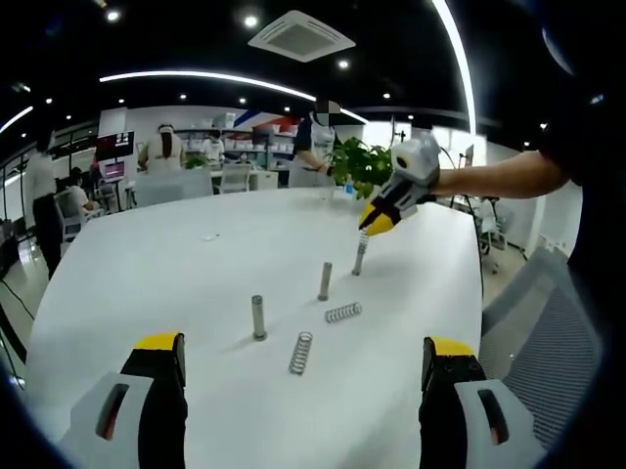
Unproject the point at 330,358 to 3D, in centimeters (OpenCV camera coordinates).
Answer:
(2.2, 12.5, 19.7)

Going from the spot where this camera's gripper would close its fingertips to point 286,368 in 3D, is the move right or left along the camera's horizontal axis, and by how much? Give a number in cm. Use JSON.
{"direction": "left", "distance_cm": 2.8}

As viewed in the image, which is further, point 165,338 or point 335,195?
point 335,195

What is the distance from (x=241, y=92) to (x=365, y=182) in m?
4.973

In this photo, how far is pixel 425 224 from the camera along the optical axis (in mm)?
807

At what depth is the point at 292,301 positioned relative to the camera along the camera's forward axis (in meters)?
0.287

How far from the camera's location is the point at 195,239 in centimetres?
45.8

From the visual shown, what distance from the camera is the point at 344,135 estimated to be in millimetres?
5577

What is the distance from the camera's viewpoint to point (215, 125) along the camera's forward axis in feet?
13.146

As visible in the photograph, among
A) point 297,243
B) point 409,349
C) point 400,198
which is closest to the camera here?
point 409,349

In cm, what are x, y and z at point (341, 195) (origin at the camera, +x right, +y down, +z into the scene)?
(19.6, -28.6, 124.6)

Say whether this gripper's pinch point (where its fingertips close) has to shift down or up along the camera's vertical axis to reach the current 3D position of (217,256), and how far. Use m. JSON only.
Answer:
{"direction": "up", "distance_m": 0.029}

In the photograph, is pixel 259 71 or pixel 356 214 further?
pixel 259 71

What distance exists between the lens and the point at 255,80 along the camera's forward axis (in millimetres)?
3234

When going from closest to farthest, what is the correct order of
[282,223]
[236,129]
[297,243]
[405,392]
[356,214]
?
[405,392]
[297,243]
[282,223]
[356,214]
[236,129]

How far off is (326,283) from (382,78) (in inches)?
180.48

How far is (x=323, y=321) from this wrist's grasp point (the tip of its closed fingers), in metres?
0.144

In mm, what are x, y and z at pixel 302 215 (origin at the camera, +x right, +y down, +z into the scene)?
(-26, -96, 737)

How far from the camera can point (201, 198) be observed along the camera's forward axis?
0.945m

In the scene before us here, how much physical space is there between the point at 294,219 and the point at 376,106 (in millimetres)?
5118

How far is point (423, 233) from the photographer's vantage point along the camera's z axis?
26.26 inches

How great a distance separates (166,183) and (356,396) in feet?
4.089

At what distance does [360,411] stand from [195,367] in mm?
166

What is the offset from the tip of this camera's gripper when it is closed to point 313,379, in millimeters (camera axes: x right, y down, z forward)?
(0, 76, 54)

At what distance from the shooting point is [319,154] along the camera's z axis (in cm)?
146.1

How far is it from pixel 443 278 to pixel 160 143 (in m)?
2.393

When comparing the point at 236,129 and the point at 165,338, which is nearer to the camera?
the point at 165,338
